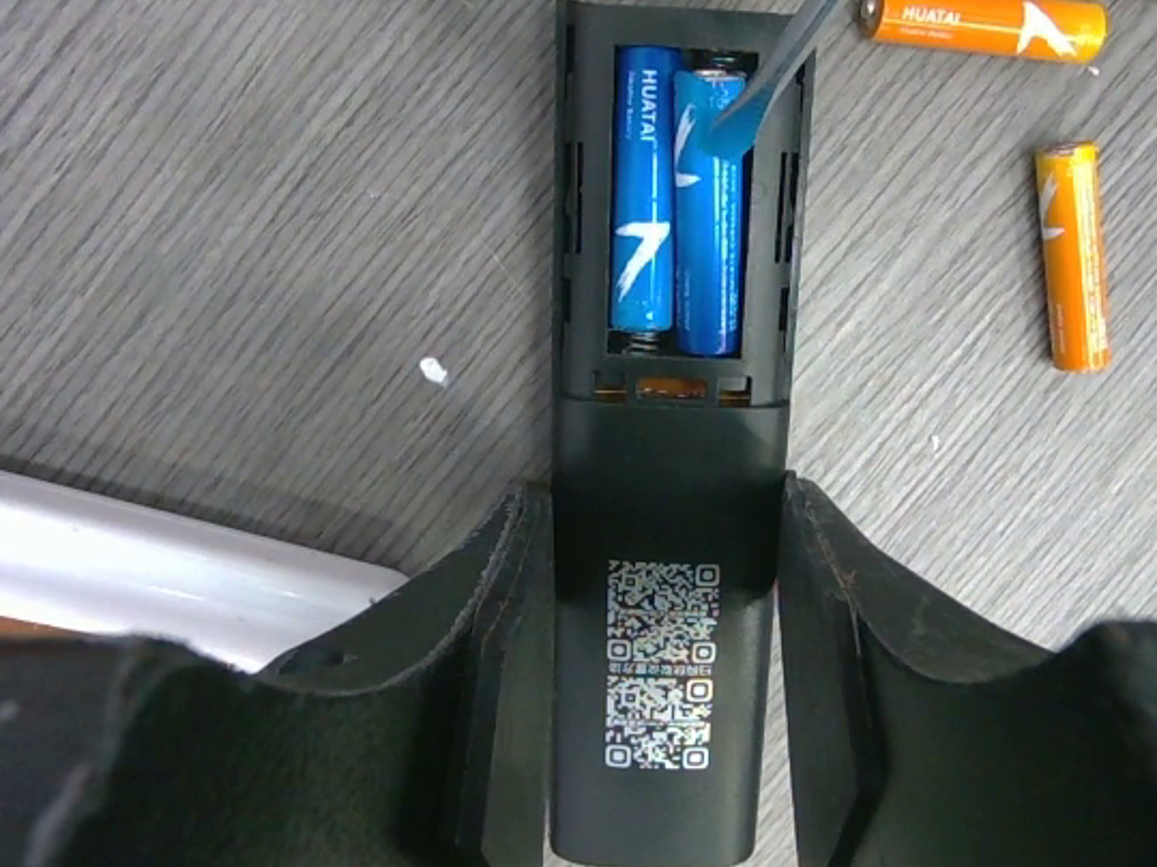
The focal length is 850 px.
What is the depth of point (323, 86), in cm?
13.1
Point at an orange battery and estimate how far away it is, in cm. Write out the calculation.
Pixel: (982, 22)
Opposite edges: (856, 6), (1108, 34)
Size in pixels = √((1108 − 856)² + (34 − 6)²) = 254 px
Real size ≈ 4.5 cm
Depth = focal length × real size ÷ size in pixels = 850 × 4.5 ÷ 254 = 15.1 cm
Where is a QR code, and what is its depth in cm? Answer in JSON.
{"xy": [662, 659], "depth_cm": 14.4}
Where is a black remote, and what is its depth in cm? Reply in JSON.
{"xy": [655, 498], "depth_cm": 13.7}
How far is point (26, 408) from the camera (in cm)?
13.2
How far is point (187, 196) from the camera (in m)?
0.13
